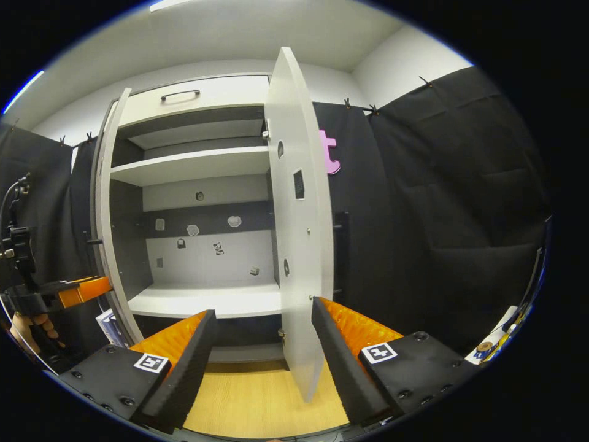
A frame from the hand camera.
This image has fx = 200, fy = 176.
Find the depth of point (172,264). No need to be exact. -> approximately 0.39 m
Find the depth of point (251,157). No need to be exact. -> approximately 0.29 m
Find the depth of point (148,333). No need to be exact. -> approximately 0.24 m
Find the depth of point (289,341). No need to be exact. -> approximately 0.25 m
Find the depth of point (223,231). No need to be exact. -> approximately 0.42 m
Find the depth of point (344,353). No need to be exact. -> approximately 0.07 m
